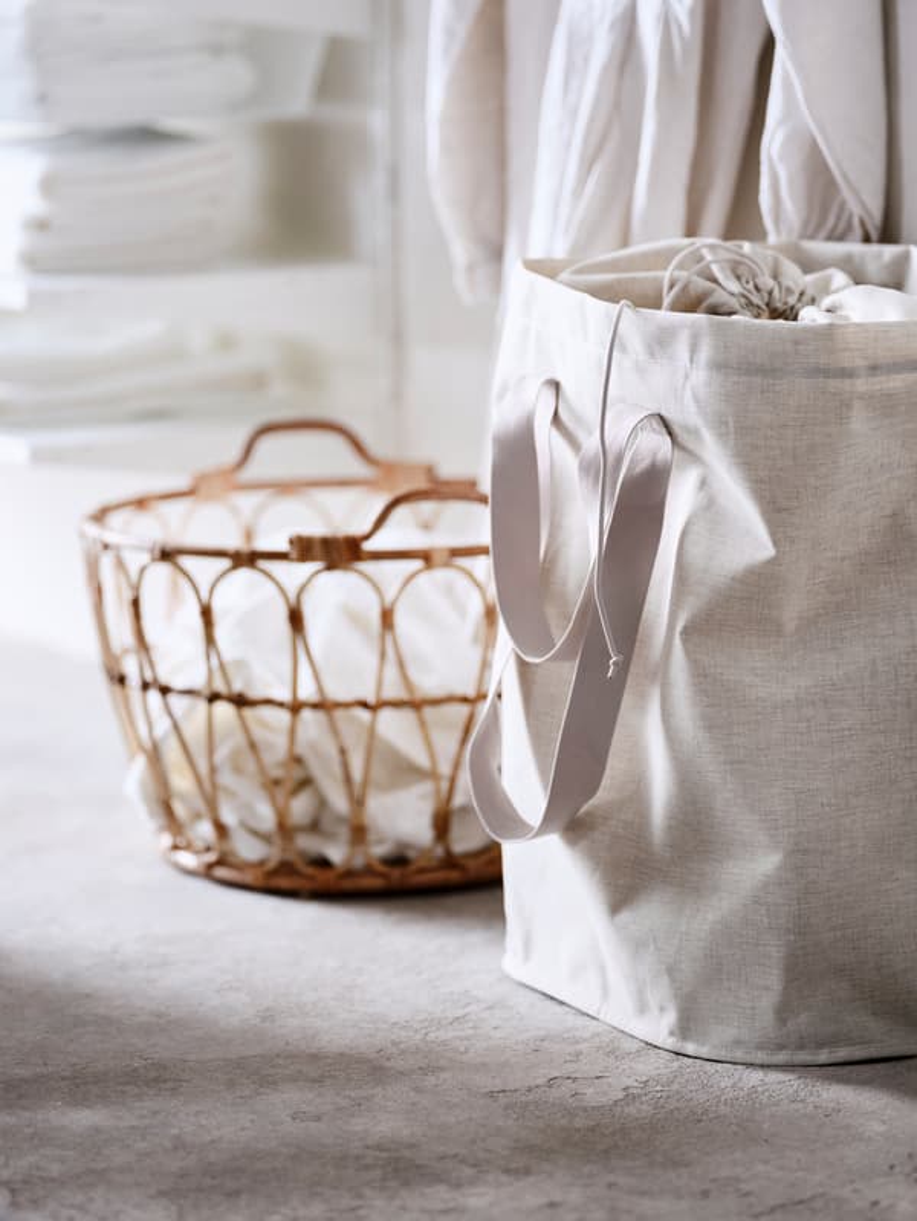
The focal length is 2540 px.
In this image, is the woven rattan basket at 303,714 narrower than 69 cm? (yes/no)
Yes.
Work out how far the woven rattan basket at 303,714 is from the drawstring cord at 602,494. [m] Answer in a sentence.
The 3D distance between the woven rattan basket at 303,714 and the drawstring cord at 602,494 comes to 0.568 m.
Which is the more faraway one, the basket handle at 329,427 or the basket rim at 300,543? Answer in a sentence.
Comparing the basket handle at 329,427 with the basket rim at 300,543, the object at greater depth is the basket handle.
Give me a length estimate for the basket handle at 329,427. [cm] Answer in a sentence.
Judging from the image, the basket handle at 329,427 is about 27.8 cm long.
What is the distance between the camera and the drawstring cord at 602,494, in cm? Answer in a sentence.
The distance from the camera to the drawstring cord at 602,494 is 218.4 cm.
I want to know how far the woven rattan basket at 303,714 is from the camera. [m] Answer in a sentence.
From where the picture was taken, the woven rattan basket at 303,714 is about 2.630 m away.
